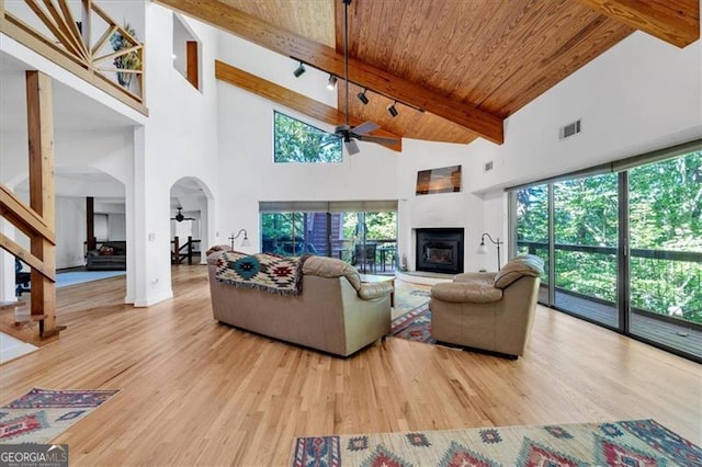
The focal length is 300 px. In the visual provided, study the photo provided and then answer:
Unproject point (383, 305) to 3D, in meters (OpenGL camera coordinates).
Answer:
(0.34, -0.76, -3.19)

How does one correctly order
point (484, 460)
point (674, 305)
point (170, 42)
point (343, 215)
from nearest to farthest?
point (484, 460), point (674, 305), point (170, 42), point (343, 215)

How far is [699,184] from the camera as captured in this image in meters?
2.78

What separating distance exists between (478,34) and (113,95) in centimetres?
455

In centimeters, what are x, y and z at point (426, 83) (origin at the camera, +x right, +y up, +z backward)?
(113, 224, -453)

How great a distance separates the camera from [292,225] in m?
8.12

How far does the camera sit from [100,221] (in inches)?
431

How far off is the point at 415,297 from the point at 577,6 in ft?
13.6

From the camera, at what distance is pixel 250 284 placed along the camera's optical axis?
3191 mm

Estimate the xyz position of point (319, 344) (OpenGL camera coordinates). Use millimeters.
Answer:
(-295, -1049, -2848)

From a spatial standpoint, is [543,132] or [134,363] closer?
[134,363]

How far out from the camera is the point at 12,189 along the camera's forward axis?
478 centimetres

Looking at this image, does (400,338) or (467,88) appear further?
(467,88)

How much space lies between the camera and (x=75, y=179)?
298 inches

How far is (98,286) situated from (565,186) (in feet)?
28.4

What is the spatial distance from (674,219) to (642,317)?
1.11m

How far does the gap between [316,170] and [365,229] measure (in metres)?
2.02

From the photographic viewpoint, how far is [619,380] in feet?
7.78

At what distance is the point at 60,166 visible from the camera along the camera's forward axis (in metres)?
4.71

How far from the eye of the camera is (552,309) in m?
4.46

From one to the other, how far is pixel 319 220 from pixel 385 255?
2.00m

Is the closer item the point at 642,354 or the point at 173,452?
the point at 173,452

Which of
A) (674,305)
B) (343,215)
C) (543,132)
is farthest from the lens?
(343,215)
